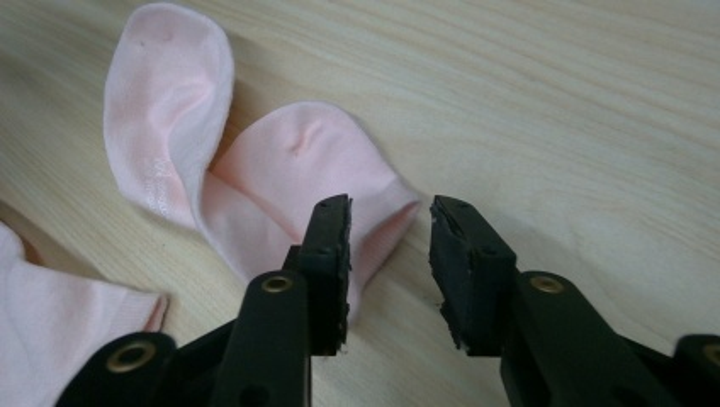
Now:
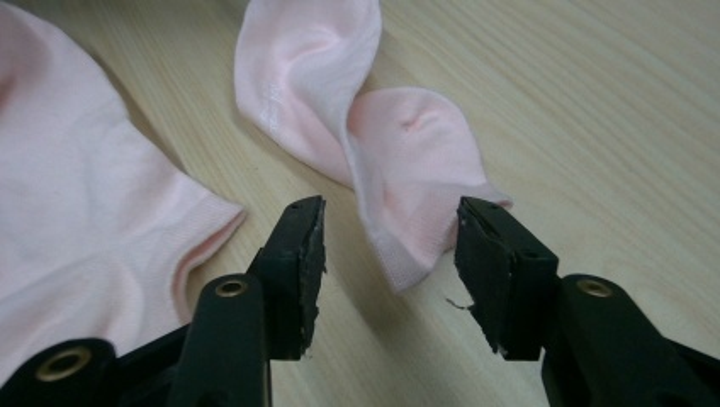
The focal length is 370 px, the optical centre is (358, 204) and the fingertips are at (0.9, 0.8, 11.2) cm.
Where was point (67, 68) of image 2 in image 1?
out of view
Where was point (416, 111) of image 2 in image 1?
[298, 129]
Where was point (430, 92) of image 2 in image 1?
[303, 103]
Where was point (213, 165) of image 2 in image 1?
[124, 259]
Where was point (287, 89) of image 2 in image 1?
[170, 160]
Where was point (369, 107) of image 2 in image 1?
[246, 151]
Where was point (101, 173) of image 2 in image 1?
[20, 320]
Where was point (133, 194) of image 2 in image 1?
[56, 325]
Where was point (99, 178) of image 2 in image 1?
[21, 325]
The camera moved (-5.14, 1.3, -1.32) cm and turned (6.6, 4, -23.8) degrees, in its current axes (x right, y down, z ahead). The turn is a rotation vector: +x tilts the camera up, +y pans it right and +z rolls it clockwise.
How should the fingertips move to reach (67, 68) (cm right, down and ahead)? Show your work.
Same point in image 1: out of view, so can't triangulate
Depth ≈ 17.2 cm
Right of the camera ≈ -13.7 cm
Down from the camera ≈ -6.4 cm
Offset = (right, down, depth) − fingertips = (-13.7, -6.4, 17.2) − (0.9, 0.8, 11.2) = (-14.6, -7.2, 6.0) cm
If I closed now, would that point be between the fingertips? no
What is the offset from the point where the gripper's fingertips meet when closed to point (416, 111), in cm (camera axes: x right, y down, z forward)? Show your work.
Same point in image 1: (298, 129)
Lens distortion: small
Corrected for the turn = (298, 129) rotated by (-6.6, -4, 23.8) degrees = (300, 148)
Disparity in x = 300 − 416 = -116 px
Pixels from centre = 300 − 358 = -58 px
Depth = (focal length × move right − pixels from centre × move ahead) ÷ disparity = (370 × (-5.14) − (-58) × (-1.32)) ÷ (-116) = (-1901.8 − 76.56) ÷ (-116) = -1978.36 ÷ (-116) = 17.1 cm
Right of the camera = (x − centre x) × depth ÷ focal length = (416 − 358) × 17.1 ÷ 370 = 2.7 cm
Down from the camera = (y − centre y) × depth ÷ focal length = (111 − 204) × 17.1 ÷ 370 = -4.3 cm
Offset = (right, down, depth) − fingertips = (2.7, -4.3, 17.1) − (0.9, 0.8, 11.2) = (1.8, -5.1, 5.9) cm
If I closed now, would that point be between the fingertips? no
